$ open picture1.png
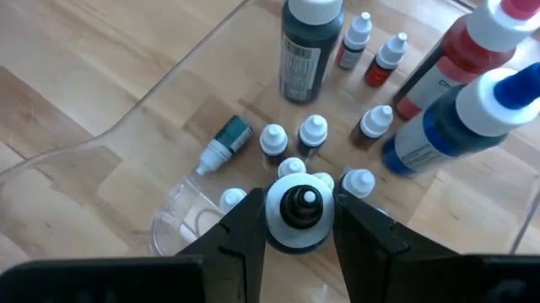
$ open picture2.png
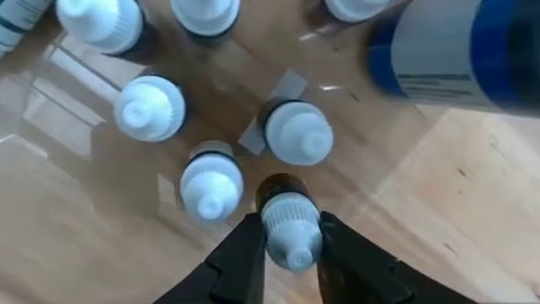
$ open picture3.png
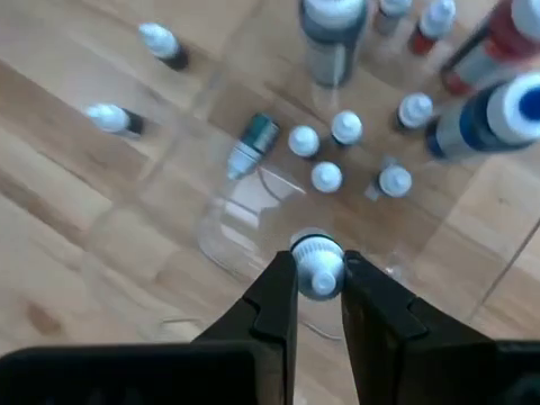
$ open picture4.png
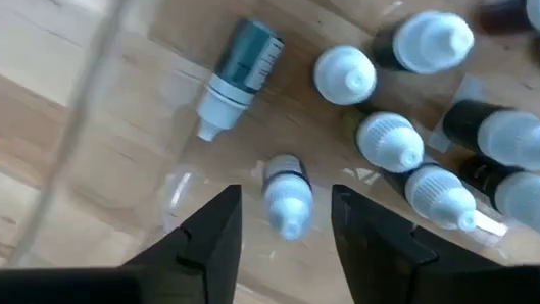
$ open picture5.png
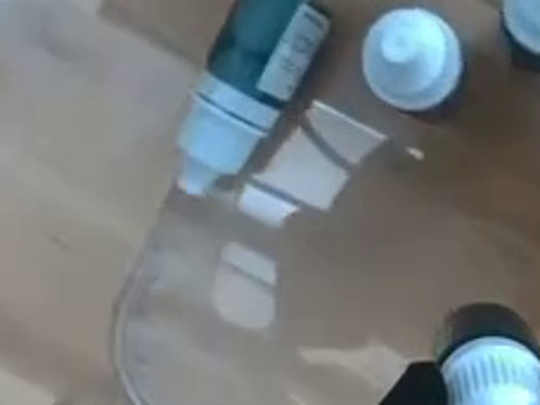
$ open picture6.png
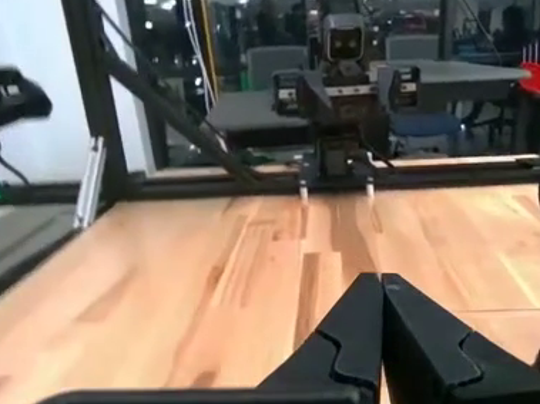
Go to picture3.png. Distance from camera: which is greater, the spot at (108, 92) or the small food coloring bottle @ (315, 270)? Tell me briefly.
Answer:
Looks like the spot at (108, 92).
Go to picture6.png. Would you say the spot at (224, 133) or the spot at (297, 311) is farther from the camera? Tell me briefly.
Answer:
The farther one is the spot at (224, 133).
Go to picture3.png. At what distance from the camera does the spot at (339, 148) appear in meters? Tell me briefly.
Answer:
That's 0.257 m.
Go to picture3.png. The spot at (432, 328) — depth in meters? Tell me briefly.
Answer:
I'd estimate 0.060 m.
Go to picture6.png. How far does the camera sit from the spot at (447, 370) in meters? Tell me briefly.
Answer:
Its depth is about 0.059 m.
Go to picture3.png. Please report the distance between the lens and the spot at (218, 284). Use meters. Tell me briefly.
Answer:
I'd estimate 0.270 m.
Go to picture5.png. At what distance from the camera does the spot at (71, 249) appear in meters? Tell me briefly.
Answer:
Roughly 0.198 m.
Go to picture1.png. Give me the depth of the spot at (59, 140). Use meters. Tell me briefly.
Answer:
Maybe 0.210 m.
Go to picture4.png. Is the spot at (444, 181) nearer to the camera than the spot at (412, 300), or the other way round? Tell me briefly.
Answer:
The nearer one is the spot at (412, 300).
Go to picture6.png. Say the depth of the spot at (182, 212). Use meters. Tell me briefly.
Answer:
Its depth is about 0.690 m.
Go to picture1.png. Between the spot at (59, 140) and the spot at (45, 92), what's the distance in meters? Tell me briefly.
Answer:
I get 0.046 m.
